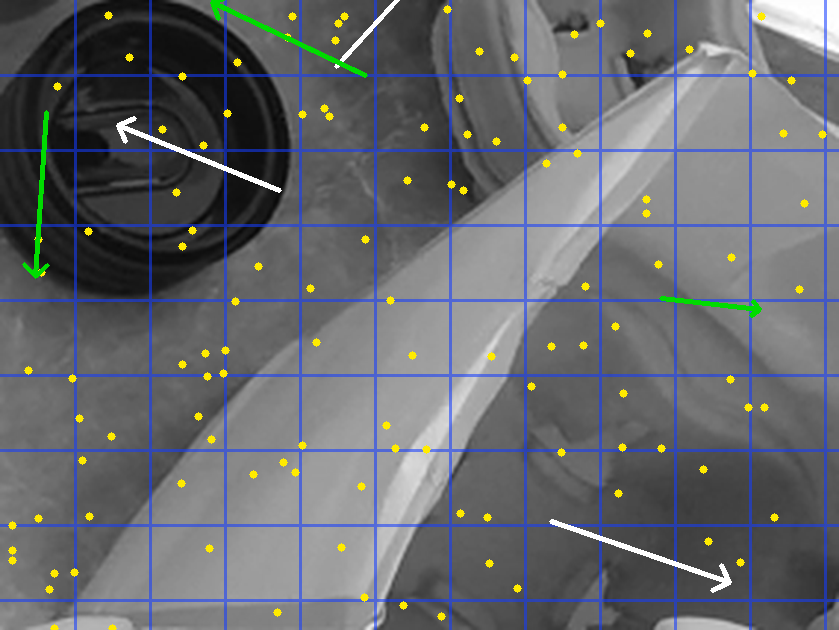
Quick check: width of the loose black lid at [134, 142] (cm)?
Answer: ~9.9cm
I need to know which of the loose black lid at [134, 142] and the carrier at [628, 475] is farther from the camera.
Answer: the loose black lid
